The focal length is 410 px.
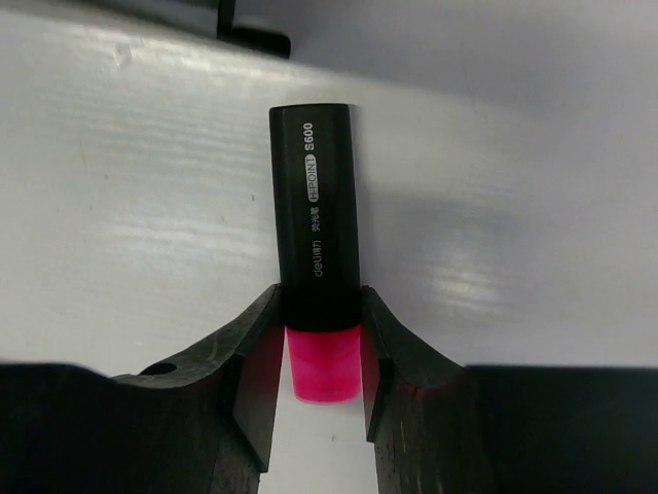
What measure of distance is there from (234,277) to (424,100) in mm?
90

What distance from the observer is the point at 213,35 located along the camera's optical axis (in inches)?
4.68

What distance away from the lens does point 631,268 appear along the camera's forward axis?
141 millimetres

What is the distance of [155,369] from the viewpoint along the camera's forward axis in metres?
0.074

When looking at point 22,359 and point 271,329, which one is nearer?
point 271,329

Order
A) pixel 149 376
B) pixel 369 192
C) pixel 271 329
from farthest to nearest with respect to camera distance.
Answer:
pixel 369 192
pixel 271 329
pixel 149 376

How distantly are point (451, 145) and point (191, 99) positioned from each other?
84mm

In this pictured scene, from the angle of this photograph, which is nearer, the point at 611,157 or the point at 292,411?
the point at 611,157

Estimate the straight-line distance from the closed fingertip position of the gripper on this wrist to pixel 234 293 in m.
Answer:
0.033

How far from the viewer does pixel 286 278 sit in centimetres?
13.5

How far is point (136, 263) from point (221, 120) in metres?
0.063

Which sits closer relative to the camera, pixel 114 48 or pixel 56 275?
pixel 114 48

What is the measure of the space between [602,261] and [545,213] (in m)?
0.029

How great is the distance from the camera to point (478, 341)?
15.5 cm

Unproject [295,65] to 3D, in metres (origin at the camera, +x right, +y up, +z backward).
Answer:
(-0.013, 0.054, -0.121)

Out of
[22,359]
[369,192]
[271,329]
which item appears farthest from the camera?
[22,359]

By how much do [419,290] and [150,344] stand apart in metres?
0.110

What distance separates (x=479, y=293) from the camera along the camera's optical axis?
0.148 m

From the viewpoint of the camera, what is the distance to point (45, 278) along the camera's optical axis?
0.153 meters

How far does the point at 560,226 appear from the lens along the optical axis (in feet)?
0.449

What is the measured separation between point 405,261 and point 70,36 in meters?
0.128

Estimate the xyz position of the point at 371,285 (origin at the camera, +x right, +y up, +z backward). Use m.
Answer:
(0.012, -0.015, -0.148)

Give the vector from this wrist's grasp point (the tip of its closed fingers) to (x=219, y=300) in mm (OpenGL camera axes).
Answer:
(-39, -2, -4)

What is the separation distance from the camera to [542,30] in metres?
0.115

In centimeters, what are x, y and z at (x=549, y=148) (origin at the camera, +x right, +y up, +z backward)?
(6.7, 3.0, -12.7)

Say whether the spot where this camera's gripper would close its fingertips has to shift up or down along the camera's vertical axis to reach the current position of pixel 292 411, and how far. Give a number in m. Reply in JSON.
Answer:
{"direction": "down", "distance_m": 0.053}

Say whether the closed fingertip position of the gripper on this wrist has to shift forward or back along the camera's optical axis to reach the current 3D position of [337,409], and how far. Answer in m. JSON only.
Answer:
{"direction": "forward", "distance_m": 0.022}
